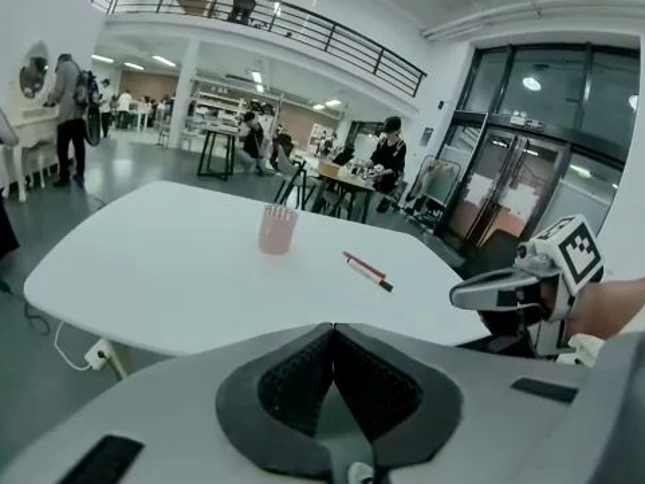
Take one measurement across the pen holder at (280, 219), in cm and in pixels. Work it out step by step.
True size ≈ 12.2 cm
Opposite edges: (270, 254), (282, 206)
Size in pixels = √((282 - 270)² + (254 - 206)²) = 49 px
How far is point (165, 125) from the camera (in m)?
3.775
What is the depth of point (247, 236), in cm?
51.4
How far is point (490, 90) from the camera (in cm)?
319.8
